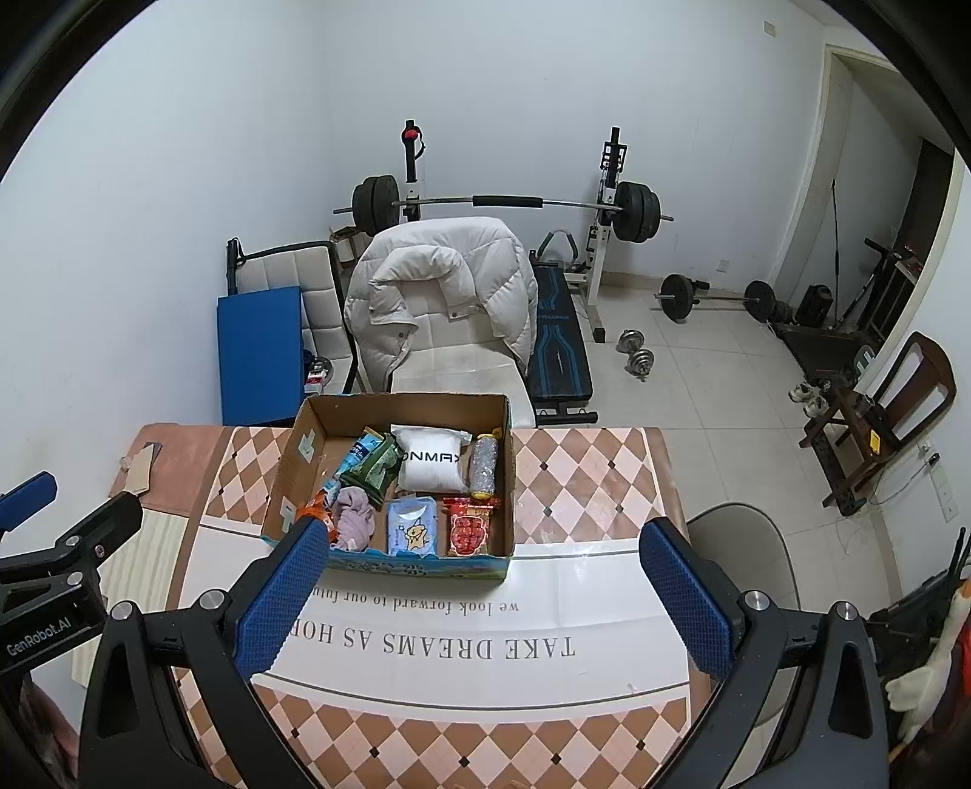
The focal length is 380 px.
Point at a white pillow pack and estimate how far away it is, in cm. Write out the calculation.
Position in the image: (433, 464)
Endpoints: (427, 493), (431, 427)
Size in pixels = √((431 - 427)² + (493 - 427)²) = 66 px
True size ≈ 10.0 cm
Distance = focal length × true size / size in pixels = 380 × 10.0 / 66 = 57.6 cm
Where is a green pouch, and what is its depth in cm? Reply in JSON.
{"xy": [377, 467], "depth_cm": 54.2}
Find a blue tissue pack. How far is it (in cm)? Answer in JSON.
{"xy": [412, 527], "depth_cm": 49.6}
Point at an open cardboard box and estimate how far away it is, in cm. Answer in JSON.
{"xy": [291, 460], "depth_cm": 50.3}
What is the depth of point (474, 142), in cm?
155.8
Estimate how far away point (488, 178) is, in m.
1.713
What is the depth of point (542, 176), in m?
1.698
